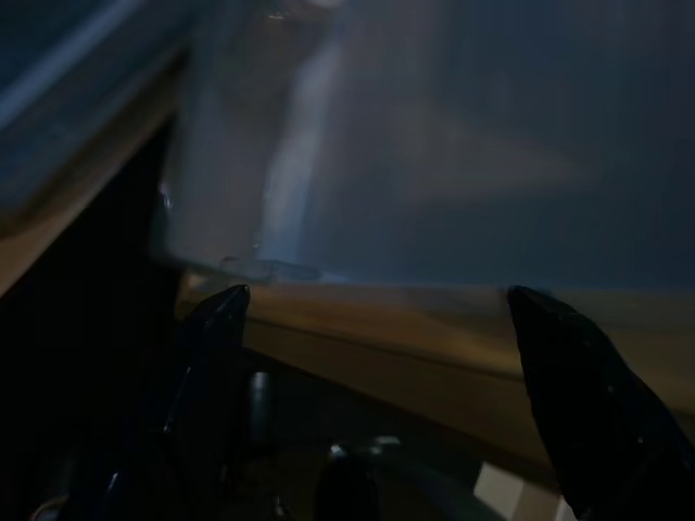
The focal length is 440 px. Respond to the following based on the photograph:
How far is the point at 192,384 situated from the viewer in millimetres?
74

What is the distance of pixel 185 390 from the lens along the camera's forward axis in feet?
0.23

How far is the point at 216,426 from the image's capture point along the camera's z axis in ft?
0.28

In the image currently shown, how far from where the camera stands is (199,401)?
7.6 centimetres

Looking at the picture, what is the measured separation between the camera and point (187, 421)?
2.78 inches

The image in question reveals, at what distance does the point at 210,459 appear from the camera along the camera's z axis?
0.08 m

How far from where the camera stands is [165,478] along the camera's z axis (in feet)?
0.22

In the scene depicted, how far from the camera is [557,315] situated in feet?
0.29

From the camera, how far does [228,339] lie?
97mm
